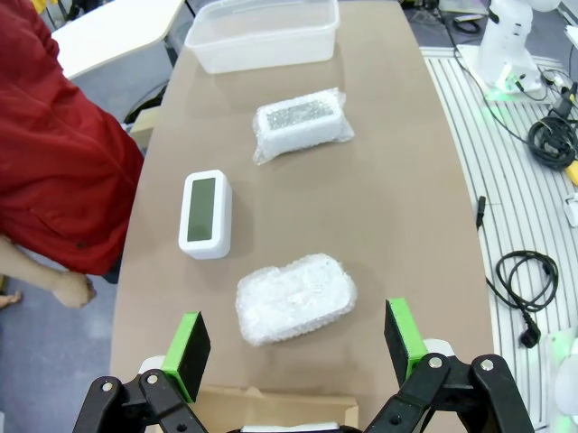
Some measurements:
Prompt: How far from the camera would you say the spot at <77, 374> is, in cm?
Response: Approximately 136.9 cm.

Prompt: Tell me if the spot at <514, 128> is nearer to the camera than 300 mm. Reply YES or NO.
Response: NO.

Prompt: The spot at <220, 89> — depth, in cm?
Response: Approximately 66.7 cm.

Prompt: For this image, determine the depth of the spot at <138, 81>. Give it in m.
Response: Approximately 2.192 m.

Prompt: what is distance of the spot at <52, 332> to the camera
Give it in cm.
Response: Approximately 148.8 cm.

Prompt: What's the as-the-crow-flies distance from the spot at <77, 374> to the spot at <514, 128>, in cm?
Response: Approximately 213.5 cm.

